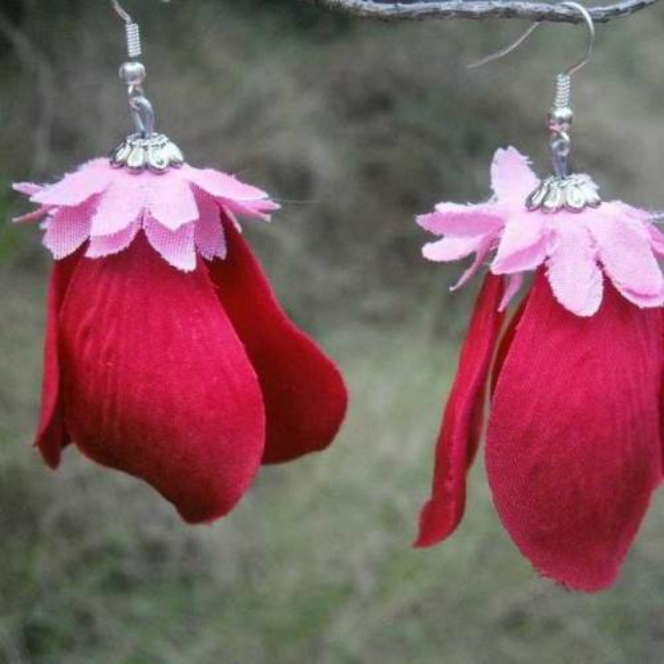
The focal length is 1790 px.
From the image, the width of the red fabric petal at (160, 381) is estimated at 1.0 inches.
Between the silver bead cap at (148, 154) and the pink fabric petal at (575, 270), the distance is 2.3 inches.
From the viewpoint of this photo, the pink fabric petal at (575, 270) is 8.9 inches away.
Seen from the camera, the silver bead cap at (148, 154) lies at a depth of 9.4 inches.
